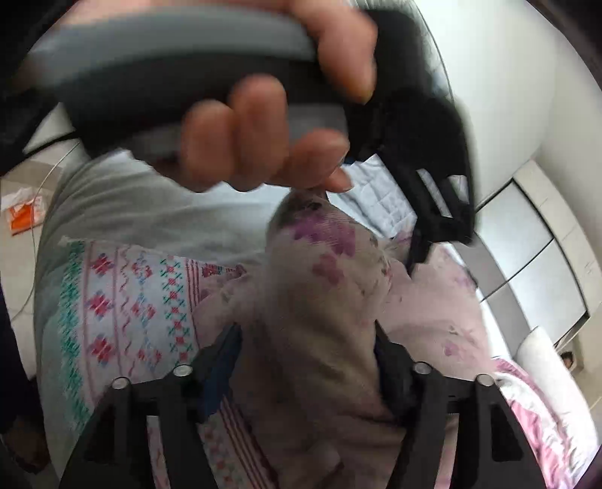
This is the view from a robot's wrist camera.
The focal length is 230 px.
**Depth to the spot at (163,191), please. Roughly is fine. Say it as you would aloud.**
Eighteen centimetres.

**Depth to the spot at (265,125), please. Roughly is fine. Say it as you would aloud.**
Six centimetres.

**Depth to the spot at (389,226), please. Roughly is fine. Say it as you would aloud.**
One hundred five centimetres.

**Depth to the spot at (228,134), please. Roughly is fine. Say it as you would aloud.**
Six centimetres.

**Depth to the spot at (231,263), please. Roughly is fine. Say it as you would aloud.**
Twenty centimetres.

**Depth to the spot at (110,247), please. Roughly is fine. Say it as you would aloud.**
Eleven centimetres.

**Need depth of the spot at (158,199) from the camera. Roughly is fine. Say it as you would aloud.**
Seventeen centimetres.

